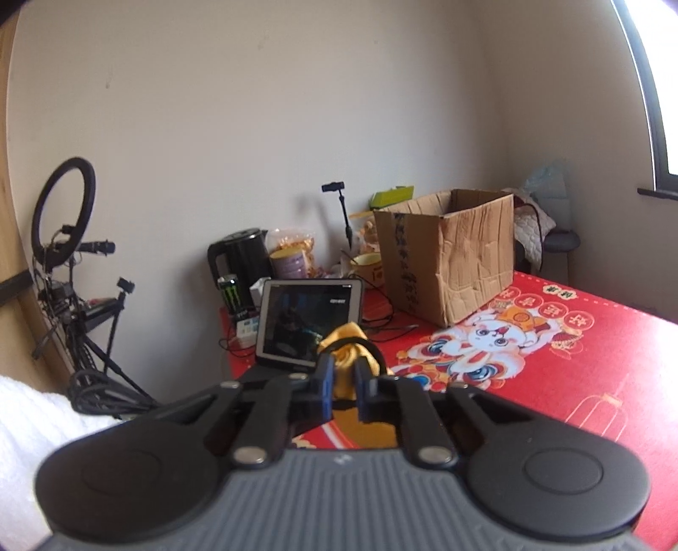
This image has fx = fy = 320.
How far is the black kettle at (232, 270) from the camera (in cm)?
101.3
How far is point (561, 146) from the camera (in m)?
1.121
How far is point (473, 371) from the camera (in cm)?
51.2
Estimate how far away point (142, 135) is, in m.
0.781
